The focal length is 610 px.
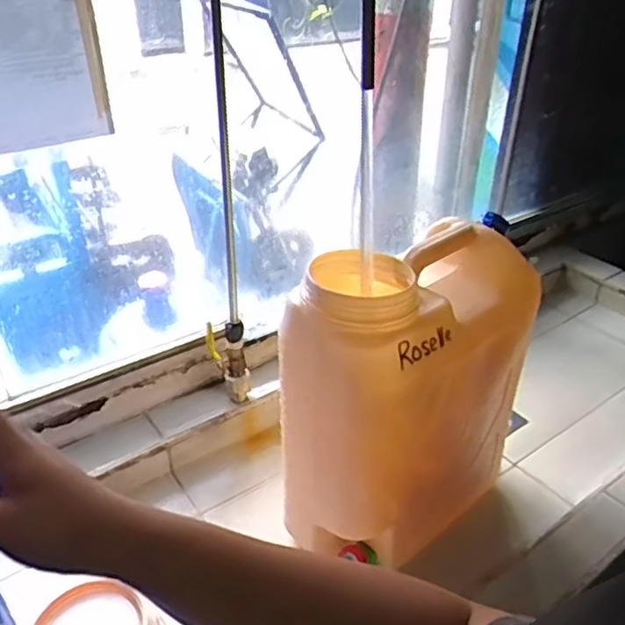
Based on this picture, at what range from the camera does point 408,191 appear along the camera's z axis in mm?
2677

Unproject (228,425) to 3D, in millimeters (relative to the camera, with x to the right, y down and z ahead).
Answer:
(-136, 182, 979)

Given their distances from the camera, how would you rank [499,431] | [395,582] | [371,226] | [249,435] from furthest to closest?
[371,226] > [249,435] > [499,431] > [395,582]

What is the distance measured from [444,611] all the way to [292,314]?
33.6 cm

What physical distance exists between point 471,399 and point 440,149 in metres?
1.987

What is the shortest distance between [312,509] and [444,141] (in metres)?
2.054

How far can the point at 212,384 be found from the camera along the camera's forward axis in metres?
1.018

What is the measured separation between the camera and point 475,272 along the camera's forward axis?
0.733m

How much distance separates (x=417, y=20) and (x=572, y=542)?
1879mm

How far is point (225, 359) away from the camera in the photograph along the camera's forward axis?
94.0 cm

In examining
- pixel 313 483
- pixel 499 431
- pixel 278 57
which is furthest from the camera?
pixel 278 57

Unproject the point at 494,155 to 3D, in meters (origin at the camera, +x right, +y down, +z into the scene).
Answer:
(0.444, -0.382, 1.475)

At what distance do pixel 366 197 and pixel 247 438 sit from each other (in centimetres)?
51.7

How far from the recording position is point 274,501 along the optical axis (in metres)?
0.936

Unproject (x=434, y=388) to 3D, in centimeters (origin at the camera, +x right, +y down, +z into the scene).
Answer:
(12.5, 7.7, 61.7)

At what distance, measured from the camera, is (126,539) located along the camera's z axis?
12.68 inches

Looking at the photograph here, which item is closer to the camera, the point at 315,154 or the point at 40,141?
the point at 40,141

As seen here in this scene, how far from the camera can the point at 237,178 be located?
280.0 cm

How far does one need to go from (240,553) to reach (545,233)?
1.261m

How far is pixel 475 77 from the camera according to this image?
7.654ft

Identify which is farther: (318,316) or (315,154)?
(315,154)

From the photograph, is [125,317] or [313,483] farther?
[125,317]

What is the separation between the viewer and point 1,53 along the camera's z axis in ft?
2.192
